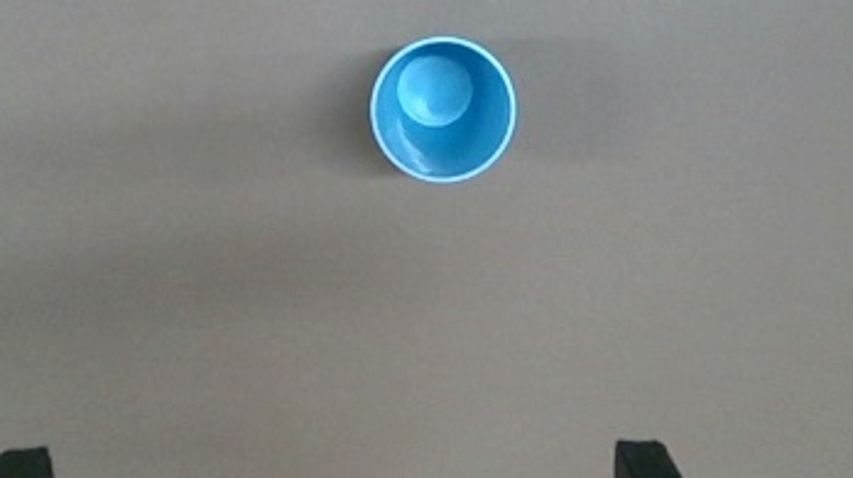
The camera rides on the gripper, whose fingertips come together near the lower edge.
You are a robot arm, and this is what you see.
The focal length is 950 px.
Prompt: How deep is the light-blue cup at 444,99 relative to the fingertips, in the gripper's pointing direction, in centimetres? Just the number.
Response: 44.2

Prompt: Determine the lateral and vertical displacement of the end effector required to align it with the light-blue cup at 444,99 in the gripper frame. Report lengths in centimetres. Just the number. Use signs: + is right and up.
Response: (4.4, 1.8)

